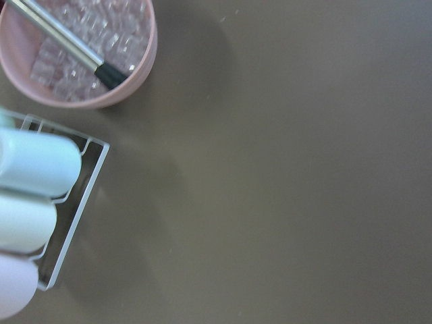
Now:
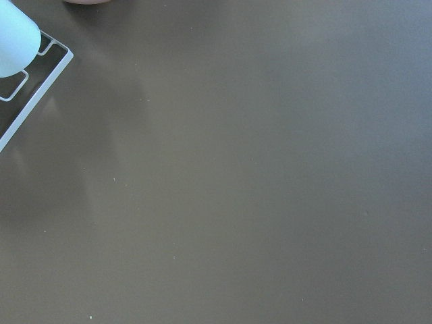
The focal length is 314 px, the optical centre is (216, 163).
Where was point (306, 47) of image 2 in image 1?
[369, 13]
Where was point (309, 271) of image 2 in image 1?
[401, 256]
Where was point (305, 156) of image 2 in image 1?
[382, 138]
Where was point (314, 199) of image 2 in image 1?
[398, 182]
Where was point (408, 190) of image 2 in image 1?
out of view
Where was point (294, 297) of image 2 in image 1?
[387, 284]
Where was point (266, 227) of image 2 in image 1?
[349, 217]
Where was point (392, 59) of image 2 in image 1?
out of view
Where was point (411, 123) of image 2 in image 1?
out of view
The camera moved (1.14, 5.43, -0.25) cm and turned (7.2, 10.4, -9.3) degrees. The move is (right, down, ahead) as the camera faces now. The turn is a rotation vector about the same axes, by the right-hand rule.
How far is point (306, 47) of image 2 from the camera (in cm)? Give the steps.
In image 1: (369, 13)
Lens distortion: small
With the camera's turn undone = (369, 13) rotated by (-7.2, -10.4, 9.3) degrees = (315, 86)
Disparity in y = 86 - 47 = 39 px
Pixels from centre = 86 - 163 = -77 px
Depth = (focal length * move down - pixels from centre * move ahead) / disparity = (314 * 5.43 - (-77) * (-0.25)) / 39 = (1705.02 - 19.25) / 39 = 1685.77 / 39 = 43.2 cm
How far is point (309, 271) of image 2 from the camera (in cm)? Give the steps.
In image 1: (401, 256)
Lens distortion: small
With the camera's turn undone = (401, 256) rotated by (-7.2, -10.4, 9.3) degrees = (319, 315)
Disparity in y = 315 - 271 = 44 px
Pixels from centre = 315 - 163 = 152 px
Depth = (focal length * move down - pixels from centre * move ahead) / disparity = (314 * 5.43 - 152 * (-0.25)) / 44 = (1705.02 - (-38)) / 44 = 1743.02 / 44 = 39.6 cm
